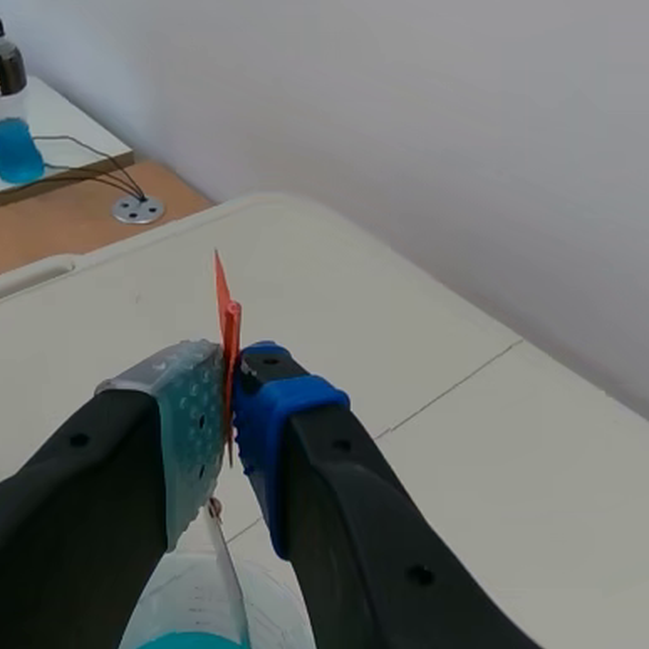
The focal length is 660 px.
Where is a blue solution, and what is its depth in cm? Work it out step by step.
Position in the image: (17, 156)
Edge pixels: (4, 120), (25, 182)
Span in the image = √((25 − 4)² + (182 − 120)²) = 65 px
Real span ≈ 9.0 cm
Depth = focal length × real span ÷ span in the image = 660 × 9.0 ÷ 65 = 91.4 cm
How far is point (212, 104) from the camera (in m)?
0.882
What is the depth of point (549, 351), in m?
0.639
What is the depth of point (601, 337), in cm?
58.8
